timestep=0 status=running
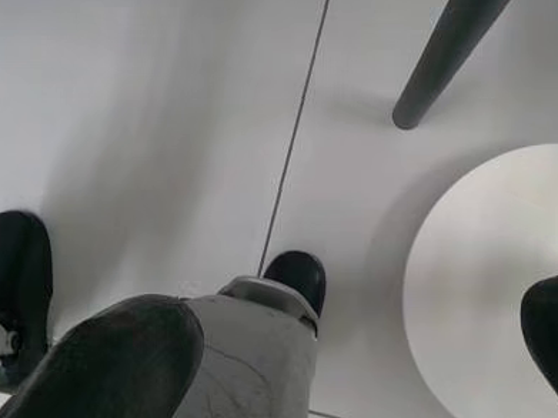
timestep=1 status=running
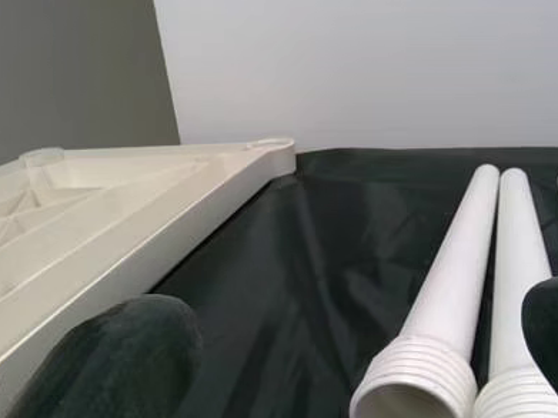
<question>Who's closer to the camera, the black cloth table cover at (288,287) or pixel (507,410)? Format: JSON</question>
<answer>{"estimate": "pixel (507,410)"}</answer>
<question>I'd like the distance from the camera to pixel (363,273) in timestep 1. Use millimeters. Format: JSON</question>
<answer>{"estimate_mm": 386}</answer>
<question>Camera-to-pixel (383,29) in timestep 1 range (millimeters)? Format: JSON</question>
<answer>{"estimate_mm": 654}</answer>
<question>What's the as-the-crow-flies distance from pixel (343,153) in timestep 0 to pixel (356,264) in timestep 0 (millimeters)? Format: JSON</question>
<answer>{"estimate_mm": 116}</answer>
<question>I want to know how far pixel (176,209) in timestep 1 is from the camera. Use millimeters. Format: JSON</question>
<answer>{"estimate_mm": 478}</answer>
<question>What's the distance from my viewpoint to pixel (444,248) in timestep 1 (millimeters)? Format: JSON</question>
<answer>{"estimate_mm": 348}</answer>
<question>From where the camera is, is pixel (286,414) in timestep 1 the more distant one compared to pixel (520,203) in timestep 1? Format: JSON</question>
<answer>{"estimate": false}</answer>
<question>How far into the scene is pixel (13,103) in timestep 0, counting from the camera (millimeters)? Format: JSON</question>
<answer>{"estimate_mm": 635}</answer>
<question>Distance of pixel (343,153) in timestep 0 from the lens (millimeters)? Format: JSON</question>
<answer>{"estimate_mm": 600}</answer>
